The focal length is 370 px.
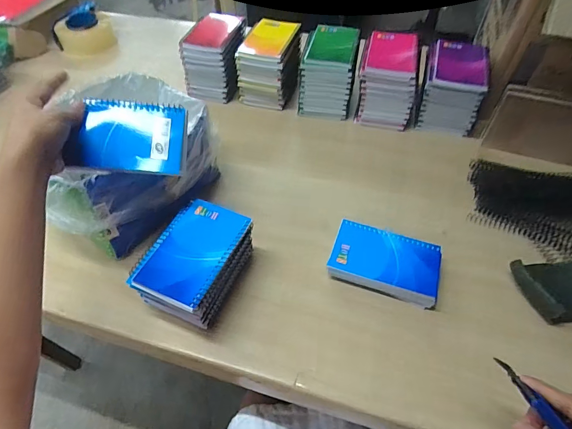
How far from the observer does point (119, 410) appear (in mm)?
1208

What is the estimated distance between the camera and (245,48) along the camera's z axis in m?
0.668

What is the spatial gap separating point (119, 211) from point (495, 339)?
0.479 meters

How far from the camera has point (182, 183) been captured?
485 mm

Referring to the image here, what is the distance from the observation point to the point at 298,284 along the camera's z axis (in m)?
0.474

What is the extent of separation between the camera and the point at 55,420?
3.913ft

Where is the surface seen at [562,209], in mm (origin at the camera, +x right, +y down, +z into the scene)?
(395, -7, 547)

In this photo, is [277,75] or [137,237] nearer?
[137,237]

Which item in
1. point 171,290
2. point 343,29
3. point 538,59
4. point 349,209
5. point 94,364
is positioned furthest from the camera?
point 94,364

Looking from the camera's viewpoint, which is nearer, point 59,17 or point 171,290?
point 171,290

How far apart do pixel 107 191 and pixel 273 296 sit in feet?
0.783

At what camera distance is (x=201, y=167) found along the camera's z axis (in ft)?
1.721

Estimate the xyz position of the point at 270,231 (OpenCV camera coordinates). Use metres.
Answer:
(-0.024, 0.024, 0.536)

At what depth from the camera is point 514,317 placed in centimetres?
45.5

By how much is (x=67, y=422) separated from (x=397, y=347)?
1272 millimetres

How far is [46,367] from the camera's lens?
1277 mm

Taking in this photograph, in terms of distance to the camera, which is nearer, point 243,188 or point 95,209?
point 95,209

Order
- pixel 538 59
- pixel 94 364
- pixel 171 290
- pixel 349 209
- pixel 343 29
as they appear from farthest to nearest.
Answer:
pixel 94 364, pixel 343 29, pixel 538 59, pixel 349 209, pixel 171 290

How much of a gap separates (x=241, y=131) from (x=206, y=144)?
20.6 centimetres

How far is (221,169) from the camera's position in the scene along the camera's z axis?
628mm

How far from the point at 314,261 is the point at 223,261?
140 mm

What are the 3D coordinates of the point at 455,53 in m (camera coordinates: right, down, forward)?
(0.291, -0.277, 0.646)

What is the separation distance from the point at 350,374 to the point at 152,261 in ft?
0.833
